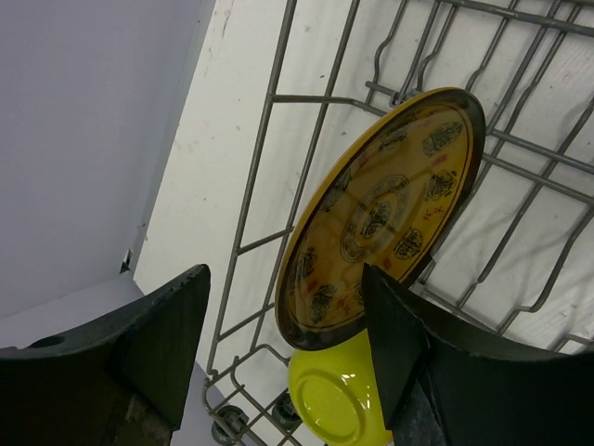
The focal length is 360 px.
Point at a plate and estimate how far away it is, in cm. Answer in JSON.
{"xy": [384, 203], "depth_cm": 19.0}
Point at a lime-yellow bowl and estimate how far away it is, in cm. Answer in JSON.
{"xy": [332, 389], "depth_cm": 25.9}
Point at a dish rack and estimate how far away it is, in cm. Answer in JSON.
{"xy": [558, 23], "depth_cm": 17.8}
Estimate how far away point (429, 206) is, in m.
0.220
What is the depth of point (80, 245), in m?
0.450
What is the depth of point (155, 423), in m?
0.090
